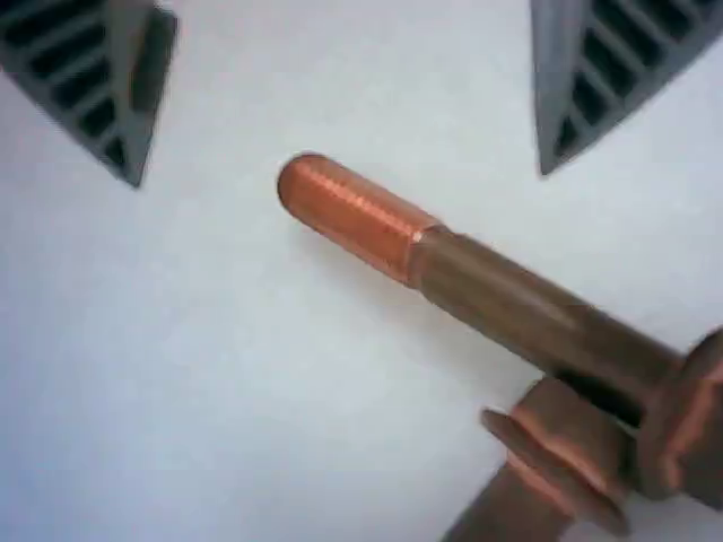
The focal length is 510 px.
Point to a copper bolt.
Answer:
(452,276)

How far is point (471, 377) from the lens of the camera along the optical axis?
0.592ft

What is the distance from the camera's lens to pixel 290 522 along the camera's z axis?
0.602 ft

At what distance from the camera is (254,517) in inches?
7.43

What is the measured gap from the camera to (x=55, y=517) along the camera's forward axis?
0.220 m

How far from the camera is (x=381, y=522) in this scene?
0.173m

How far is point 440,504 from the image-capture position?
0.168m

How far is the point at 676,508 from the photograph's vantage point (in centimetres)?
14.5

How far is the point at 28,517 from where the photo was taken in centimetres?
22.5
